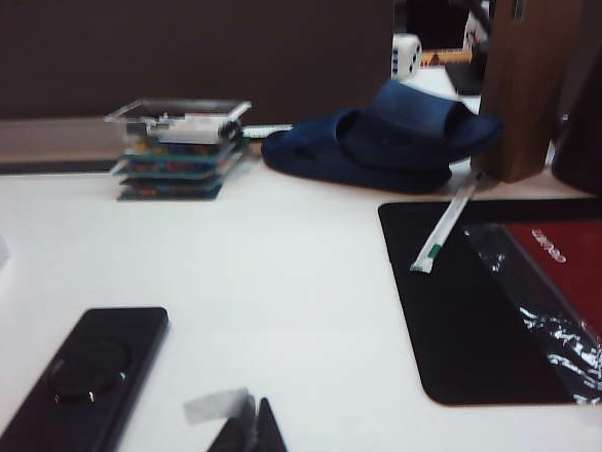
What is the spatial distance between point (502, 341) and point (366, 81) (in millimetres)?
494

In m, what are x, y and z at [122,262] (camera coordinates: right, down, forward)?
(-0.180, 0.037, 0.472)

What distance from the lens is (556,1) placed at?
0.502m

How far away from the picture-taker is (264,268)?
0.451 m

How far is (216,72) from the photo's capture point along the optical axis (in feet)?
2.397

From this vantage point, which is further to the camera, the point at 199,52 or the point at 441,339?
the point at 199,52

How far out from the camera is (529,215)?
1.671 ft

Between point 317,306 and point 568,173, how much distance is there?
0.390m

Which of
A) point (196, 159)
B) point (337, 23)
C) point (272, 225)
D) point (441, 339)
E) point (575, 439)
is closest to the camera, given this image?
point (575, 439)

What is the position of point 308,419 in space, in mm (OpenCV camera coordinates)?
(5, 124, 301)

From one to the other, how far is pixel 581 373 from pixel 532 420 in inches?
2.28

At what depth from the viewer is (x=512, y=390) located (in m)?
0.311

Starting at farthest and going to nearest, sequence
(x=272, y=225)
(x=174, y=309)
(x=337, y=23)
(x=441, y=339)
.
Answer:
1. (x=337, y=23)
2. (x=272, y=225)
3. (x=174, y=309)
4. (x=441, y=339)

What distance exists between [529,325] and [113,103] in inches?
26.98

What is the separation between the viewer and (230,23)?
693 millimetres

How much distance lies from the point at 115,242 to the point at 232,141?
0.779 feet

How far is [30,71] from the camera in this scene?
744 mm

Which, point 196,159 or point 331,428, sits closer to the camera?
point 331,428

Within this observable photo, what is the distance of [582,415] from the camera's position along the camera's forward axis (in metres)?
0.294

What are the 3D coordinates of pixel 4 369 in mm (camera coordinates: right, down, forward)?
(-223, 108, 351)

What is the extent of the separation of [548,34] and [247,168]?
1.331 ft

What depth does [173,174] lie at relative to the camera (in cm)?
60.0
